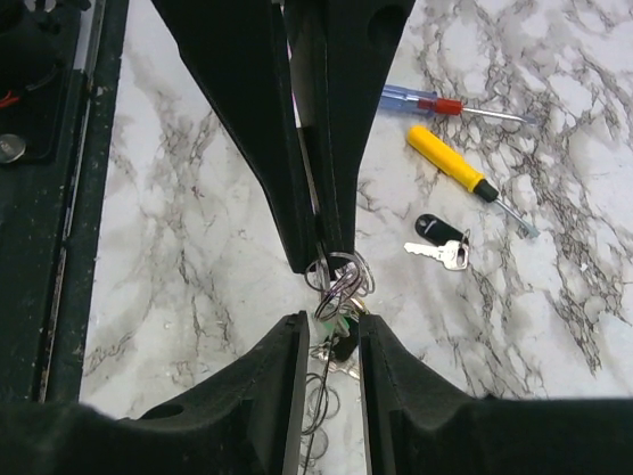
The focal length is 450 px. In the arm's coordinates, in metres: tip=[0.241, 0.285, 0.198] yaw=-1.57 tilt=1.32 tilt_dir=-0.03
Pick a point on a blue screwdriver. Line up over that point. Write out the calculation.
Blue screwdriver: at (400, 99)
Spot straight below the gripper: (315, 407)
Gap right in the picture ≈ 0.072 m
Gap up in the picture ≈ 0.274 m
Picture right, in the arm's axes = (cos(yaw), sin(yaw)) = (cos(-1.57), sin(-1.57)) = (0.001, -1.000)
Picture up, in the arm's axes = (-sin(yaw), cos(yaw)) = (1.000, 0.001)
Move = gap right · picture right + gap up · picture up = 0.072 · (0.001, -1.000) + 0.274 · (1.000, 0.001) = (0.274, -0.072) m
Goal = tip + move = (0.241, 0.285) + (0.274, -0.072) = (0.515, 0.213) m
Length of the move = √(0.274² + (-0.072)²) = 0.283 m
Already lined up (within 0.02 m)? 0.283 ≥ 0.02, so no
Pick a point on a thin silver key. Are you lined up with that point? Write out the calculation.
Thin silver key: at (453, 253)
Spot straight below the gripper: (315, 407)
Gap right in the picture ≈ 0.112 m
Gap up in the picture ≈ 0.123 m
Picture right, in the arm's axes = (cos(yaw), sin(yaw)) = (cos(-1.57), sin(-1.57)) = (0.001, -1.000)
Picture up, in the arm's axes = (-sin(yaw), cos(yaw)) = (1.000, 0.001)
Move = gap right · picture right + gap up · picture up = 0.112 · (0.001, -1.000) + 0.123 · (1.000, 0.001) = (0.123, -0.112) m
Goal = tip + move = (0.241, 0.285) + (0.123, -0.112) = (0.364, 0.173) m
Length of the move = √(0.123² + (-0.112)²) = 0.166 m
Lined up (within 0.02 m)? 0.166 ≥ 0.02, so no
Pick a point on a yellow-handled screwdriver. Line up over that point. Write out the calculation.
Yellow-handled screwdriver: at (420, 138)
Spot straight below the gripper: (315, 407)
Gap right in the picture ≈ 0.089 m
Gap up in the picture ≈ 0.233 m
Picture right, in the arm's axes = (cos(yaw), sin(yaw)) = (cos(-1.57), sin(-1.57)) = (0.001, -1.000)
Picture up, in the arm's axes = (-sin(yaw), cos(yaw)) = (1.000, 0.001)
Move = gap right · picture right + gap up · picture up = 0.089 · (0.001, -1.000) + 0.233 · (1.000, 0.001) = (0.233, -0.089) m
Goal = tip + move = (0.241, 0.285) + (0.233, -0.089) = (0.474, 0.196) m
Length of the move = √(0.233² + (-0.089)²) = 0.249 m
Already lined up (within 0.02 m)? 0.249 ≥ 0.02, so no
